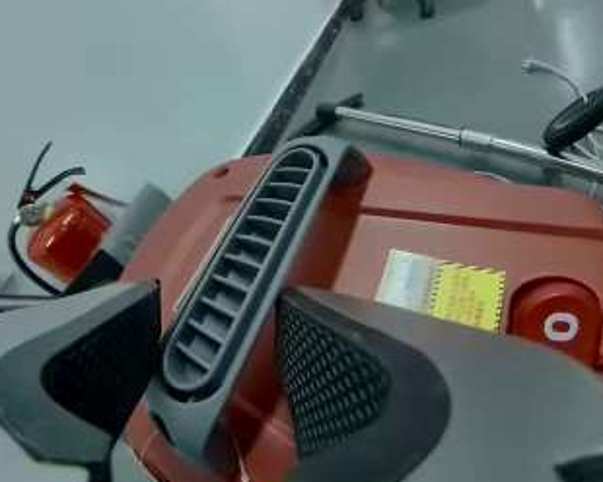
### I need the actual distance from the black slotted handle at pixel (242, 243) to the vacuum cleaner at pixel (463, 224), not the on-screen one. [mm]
89 millimeters

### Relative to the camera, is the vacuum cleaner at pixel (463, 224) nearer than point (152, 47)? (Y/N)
Y

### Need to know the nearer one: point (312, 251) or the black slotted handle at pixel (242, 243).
the black slotted handle at pixel (242, 243)

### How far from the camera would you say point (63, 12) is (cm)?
29.4 centimeters

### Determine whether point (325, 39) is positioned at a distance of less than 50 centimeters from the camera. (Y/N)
N

